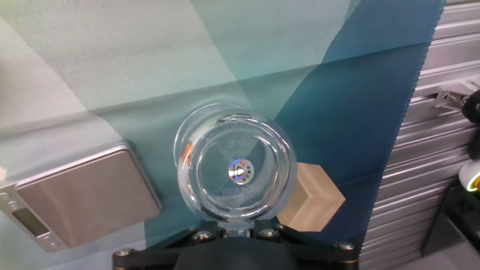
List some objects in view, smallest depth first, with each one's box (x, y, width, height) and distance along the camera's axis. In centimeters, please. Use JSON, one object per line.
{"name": "silver digital scale", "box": [0, 142, 161, 111], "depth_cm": 33.2}
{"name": "wooden hexagonal block", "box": [277, 163, 68, 69], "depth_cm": 38.3}

